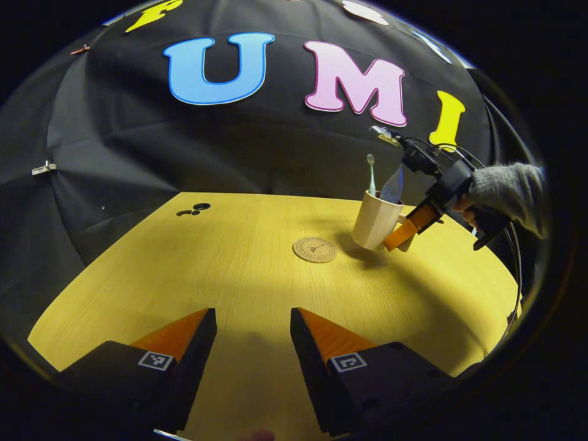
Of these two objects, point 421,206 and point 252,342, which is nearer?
point 252,342

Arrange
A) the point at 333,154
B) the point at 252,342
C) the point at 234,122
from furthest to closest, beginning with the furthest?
the point at 333,154
the point at 234,122
the point at 252,342

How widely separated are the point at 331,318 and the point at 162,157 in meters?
0.667

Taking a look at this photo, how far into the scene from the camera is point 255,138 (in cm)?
52.2

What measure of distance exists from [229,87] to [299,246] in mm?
503

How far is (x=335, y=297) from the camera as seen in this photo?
0.270 meters

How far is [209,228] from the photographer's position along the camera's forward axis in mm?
420

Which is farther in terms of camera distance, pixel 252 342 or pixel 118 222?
pixel 118 222

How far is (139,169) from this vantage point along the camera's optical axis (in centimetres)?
48.9

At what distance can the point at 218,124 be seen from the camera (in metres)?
0.476

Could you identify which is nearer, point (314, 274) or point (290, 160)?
point (314, 274)

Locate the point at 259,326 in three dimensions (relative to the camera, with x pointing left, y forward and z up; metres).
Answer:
(0.037, 0.207, -0.149)

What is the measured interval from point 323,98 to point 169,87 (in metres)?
0.448

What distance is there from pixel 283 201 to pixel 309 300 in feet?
1.356

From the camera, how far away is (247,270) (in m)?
0.306

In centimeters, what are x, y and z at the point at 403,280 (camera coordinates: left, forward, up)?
(-21.1, 31.3, -12.3)

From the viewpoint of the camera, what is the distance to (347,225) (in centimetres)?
50.3

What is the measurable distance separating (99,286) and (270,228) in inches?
15.26

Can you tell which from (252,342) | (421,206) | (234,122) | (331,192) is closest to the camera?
(252,342)

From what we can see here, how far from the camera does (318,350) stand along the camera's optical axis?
0.088 meters

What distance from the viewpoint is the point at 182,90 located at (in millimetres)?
369

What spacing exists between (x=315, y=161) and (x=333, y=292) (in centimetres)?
45.1

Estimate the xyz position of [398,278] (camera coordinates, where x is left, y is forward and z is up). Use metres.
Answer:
(-0.202, 0.319, -0.119)
